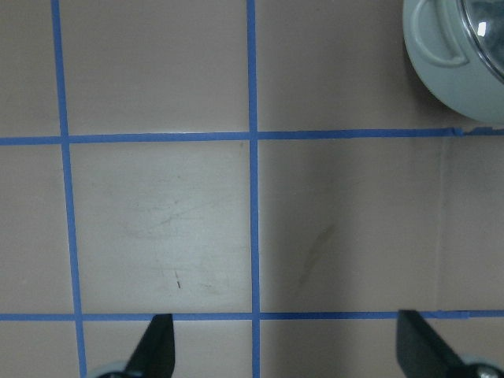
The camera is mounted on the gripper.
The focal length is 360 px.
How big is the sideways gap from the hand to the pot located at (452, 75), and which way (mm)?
179 mm right.
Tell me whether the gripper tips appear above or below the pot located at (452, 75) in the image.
Below.
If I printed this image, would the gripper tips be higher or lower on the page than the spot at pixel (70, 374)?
Higher.
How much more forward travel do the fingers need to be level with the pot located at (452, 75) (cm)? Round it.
21 cm.
